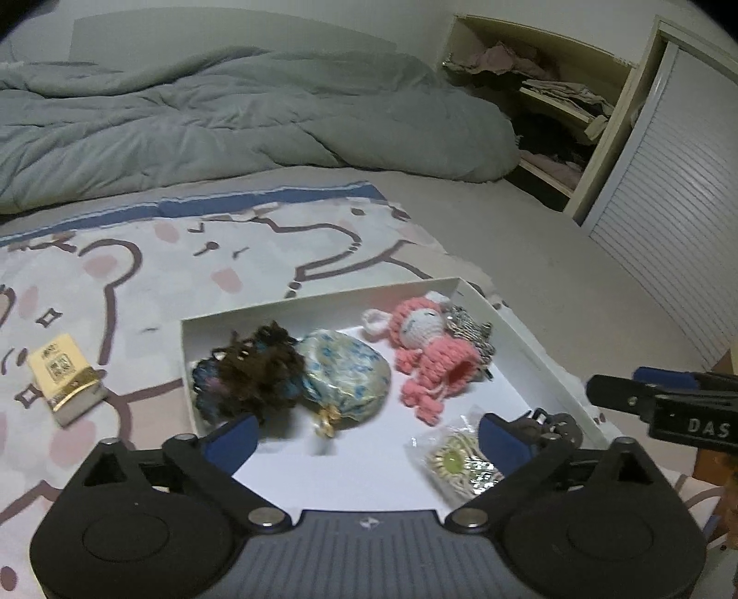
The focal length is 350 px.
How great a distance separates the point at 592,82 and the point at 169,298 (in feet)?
5.15

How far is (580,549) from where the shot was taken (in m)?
0.04

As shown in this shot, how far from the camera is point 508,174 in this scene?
1069 mm

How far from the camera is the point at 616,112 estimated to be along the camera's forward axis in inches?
25.58

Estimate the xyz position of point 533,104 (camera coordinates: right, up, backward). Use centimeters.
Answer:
(67.7, 95.5, -105.0)

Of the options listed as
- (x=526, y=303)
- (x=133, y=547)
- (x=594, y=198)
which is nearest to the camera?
(x=133, y=547)

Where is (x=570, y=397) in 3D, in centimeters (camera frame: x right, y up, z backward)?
(20.3, -6.1, -29.9)

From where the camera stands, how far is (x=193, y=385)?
224 millimetres

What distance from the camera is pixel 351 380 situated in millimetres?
271

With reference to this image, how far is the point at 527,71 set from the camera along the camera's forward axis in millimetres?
946

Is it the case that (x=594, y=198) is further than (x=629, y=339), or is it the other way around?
(x=594, y=198)

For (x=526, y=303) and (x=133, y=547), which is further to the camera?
(x=526, y=303)

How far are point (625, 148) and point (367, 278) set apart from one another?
0.98 metres

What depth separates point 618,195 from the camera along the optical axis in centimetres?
79.1

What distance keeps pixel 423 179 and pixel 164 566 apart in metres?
0.91

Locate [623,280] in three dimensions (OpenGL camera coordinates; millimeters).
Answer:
(713, 157, -760)

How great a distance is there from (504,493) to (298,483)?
0.20 m

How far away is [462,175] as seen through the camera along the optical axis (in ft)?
2.92

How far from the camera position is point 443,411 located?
309mm

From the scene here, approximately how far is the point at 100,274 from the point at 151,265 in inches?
2.62

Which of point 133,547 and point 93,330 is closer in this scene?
point 133,547

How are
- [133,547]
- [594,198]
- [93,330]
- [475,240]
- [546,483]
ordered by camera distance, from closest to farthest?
[133,547] → [546,483] → [93,330] → [475,240] → [594,198]

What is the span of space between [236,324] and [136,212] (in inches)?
12.93
